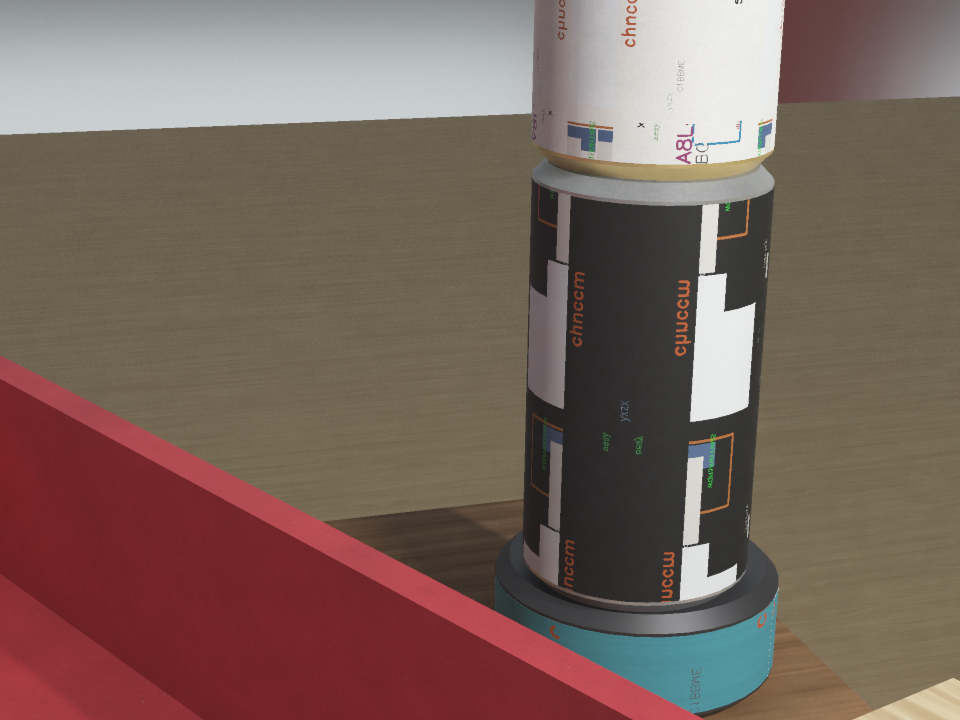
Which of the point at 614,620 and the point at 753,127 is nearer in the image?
the point at 753,127

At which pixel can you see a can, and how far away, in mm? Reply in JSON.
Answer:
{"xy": [643, 384], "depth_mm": 436}

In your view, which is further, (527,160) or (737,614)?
(527,160)

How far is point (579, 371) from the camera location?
44.2 centimetres

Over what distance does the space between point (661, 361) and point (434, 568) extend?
0.537ft

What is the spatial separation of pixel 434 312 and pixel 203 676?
2589 mm

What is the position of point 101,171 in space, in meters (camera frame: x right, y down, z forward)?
(-0.960, -0.478, 4.185)

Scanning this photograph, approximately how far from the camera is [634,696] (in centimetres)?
33.8

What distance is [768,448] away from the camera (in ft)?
7.903

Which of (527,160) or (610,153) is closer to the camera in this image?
(610,153)

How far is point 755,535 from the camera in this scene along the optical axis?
2.115 metres

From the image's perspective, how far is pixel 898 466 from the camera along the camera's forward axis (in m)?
2.349

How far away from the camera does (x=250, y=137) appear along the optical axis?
4.654 meters

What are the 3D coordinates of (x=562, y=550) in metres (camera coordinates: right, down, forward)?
(0.023, 0.053, 0.461)

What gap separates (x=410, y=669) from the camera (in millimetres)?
383

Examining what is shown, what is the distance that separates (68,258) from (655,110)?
10.124 feet

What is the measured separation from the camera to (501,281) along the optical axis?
3252mm

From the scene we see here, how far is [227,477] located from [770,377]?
7.662 ft
